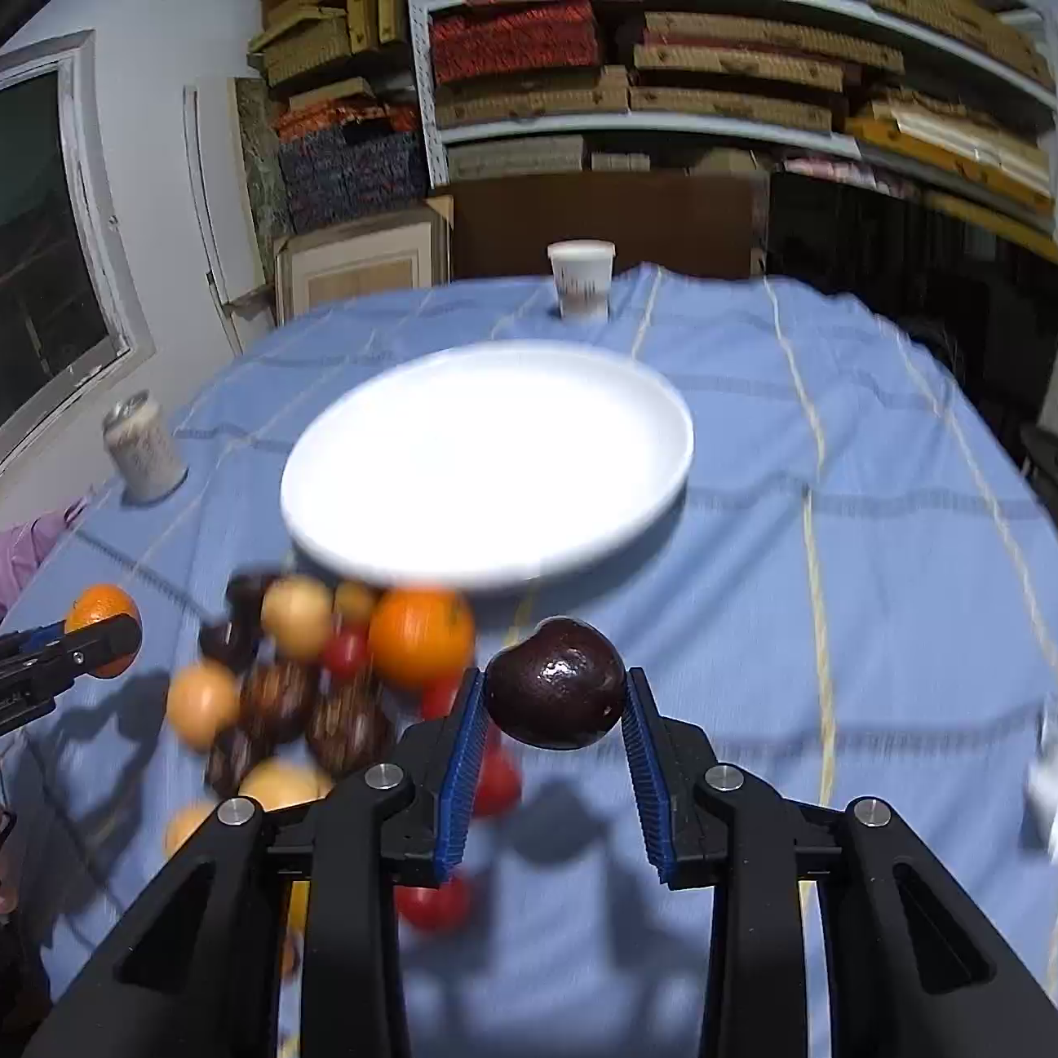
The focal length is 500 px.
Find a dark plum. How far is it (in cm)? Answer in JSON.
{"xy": [555, 683], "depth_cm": 10.6}
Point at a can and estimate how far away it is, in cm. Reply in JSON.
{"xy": [142, 447], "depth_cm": 31.2}
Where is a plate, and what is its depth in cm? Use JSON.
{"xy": [489, 465], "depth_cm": 31.9}
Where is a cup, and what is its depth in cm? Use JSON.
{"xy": [582, 276], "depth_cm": 47.0}
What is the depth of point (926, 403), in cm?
35.4
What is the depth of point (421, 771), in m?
0.078
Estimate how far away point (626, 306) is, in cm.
54.2
